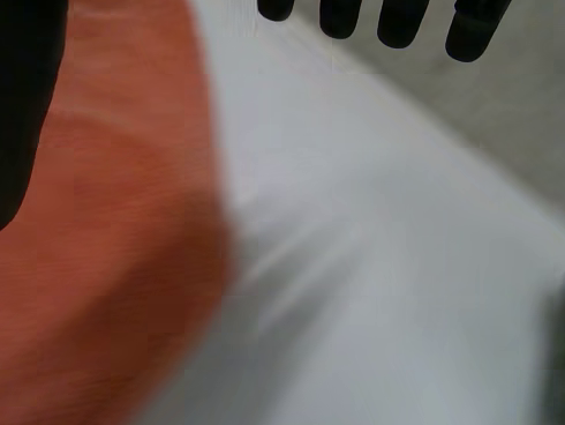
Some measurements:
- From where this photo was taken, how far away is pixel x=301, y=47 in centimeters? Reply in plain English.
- Close to 61.7 centimetres.
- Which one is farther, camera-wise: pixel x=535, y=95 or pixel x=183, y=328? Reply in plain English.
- Pixel x=535, y=95, by depth.
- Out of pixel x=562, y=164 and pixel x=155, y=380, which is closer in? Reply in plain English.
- It looks like pixel x=155, y=380 is nearer.
